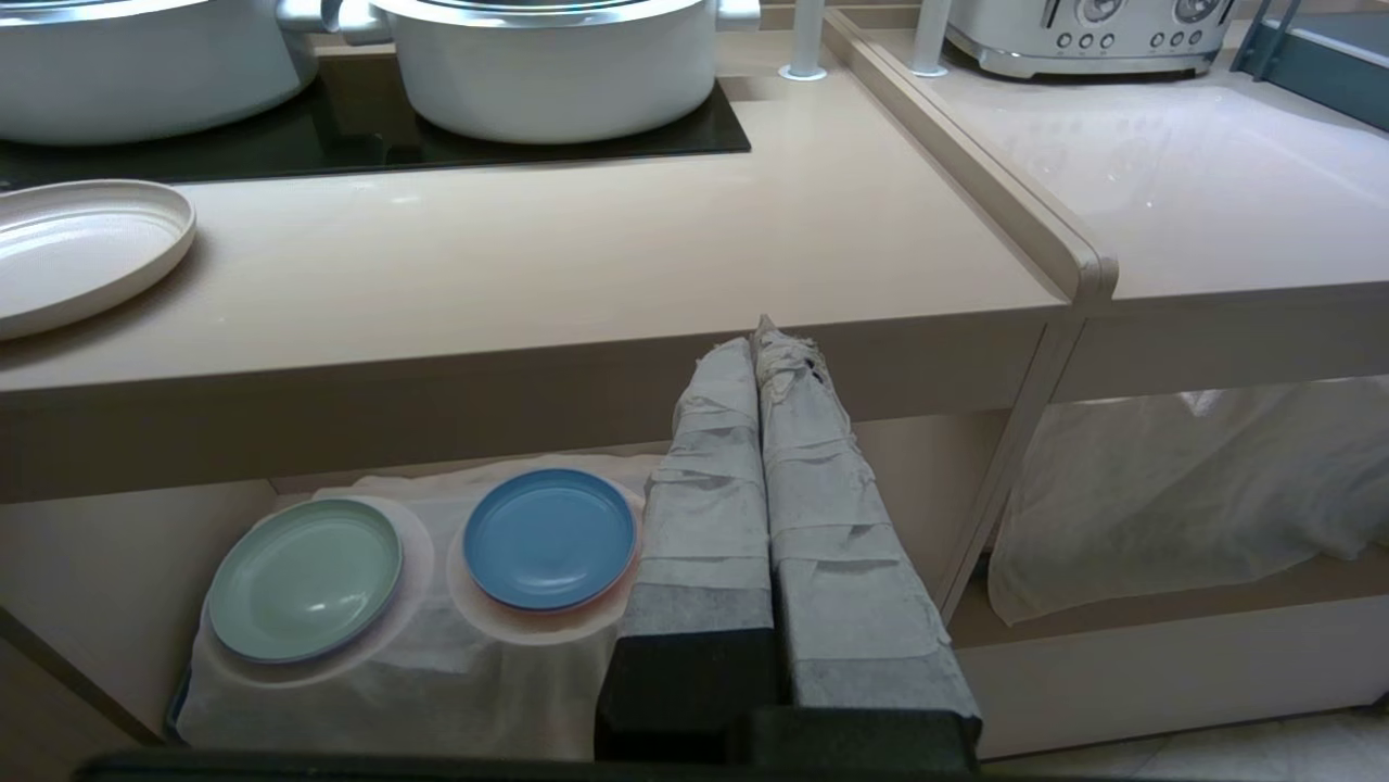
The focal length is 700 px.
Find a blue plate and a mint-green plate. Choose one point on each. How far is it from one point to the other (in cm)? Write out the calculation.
Blue plate: at (551, 525), depth: about 83.5 cm
Mint-green plate: at (306, 579), depth: about 77.6 cm
Gap across the image: about 26.7 cm
Depth gap = 83.5 - 77.6 = 5.9 cm
Distance = sqrt(gap across the image^2 + depth gap^2) = sqrt(26.7^2 + 5.9^2) = 27.3 cm
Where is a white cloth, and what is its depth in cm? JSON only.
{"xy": [1188, 490], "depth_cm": 82.2}
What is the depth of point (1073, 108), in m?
0.755
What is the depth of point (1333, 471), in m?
0.839
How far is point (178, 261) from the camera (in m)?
0.485
